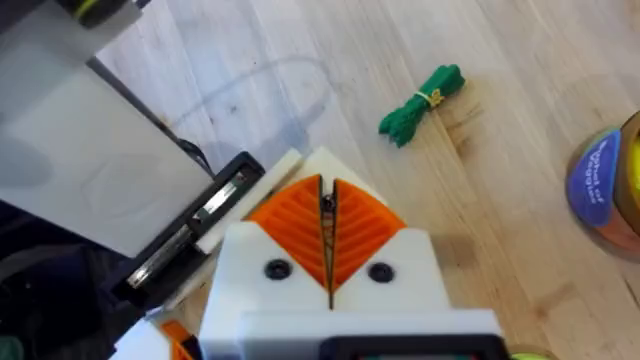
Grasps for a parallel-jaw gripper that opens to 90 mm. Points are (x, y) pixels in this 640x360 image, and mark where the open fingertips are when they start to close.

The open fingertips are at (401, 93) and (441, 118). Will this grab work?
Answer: Yes

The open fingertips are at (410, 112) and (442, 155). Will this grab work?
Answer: No

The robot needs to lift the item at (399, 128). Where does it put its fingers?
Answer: [[403, 92], [436, 121]]

